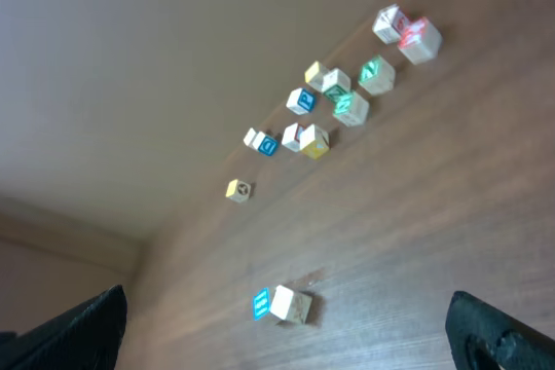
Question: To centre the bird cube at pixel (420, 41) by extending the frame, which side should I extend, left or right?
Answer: right

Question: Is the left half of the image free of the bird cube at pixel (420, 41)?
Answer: yes

